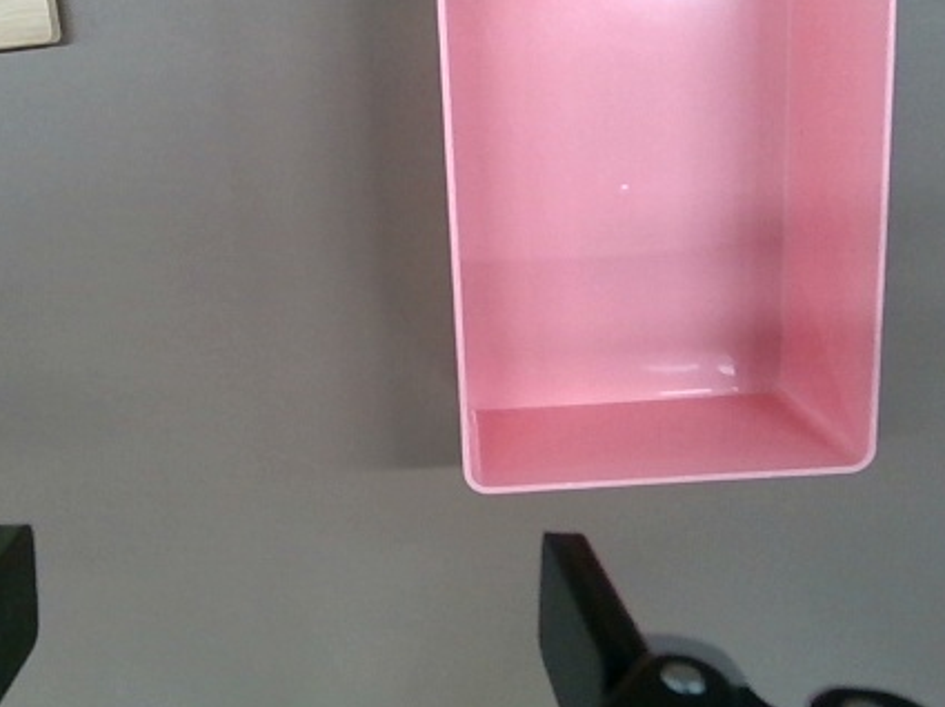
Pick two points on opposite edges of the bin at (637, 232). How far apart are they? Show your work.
Real size ≈ 25.4 cm
Edge pixels: (450, 209), (888, 185)
Size in pixels = √((888 − 450)² + (209 − 185)²) = 439 px
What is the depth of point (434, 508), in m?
0.624
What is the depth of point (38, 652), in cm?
65.8
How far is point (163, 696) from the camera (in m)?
0.662
